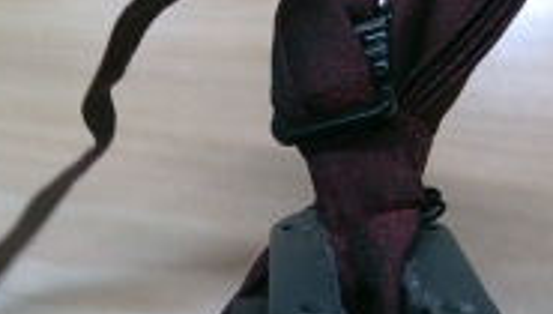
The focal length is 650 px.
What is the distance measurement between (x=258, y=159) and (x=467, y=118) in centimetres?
6.1

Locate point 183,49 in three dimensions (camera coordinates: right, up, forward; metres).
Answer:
(-0.029, 0.034, 0.215)

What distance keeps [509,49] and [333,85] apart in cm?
12.6

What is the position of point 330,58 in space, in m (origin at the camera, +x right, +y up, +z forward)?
(0.008, 0.014, 0.094)

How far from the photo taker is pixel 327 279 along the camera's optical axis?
3.26 inches

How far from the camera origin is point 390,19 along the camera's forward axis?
0.312 feet

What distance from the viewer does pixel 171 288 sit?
168mm

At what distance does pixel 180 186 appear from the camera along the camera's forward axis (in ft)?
0.608

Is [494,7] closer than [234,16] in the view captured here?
Yes

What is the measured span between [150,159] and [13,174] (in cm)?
4.1

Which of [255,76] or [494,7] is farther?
[255,76]

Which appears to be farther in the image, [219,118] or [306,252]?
[219,118]

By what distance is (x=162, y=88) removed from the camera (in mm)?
207

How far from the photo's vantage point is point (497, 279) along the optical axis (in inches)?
6.26

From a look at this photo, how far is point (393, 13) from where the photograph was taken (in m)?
0.096

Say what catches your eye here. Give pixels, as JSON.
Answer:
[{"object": "bow tie", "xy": [375, 174]}]

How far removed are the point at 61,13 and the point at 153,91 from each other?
52mm

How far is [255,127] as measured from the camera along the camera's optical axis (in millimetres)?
194
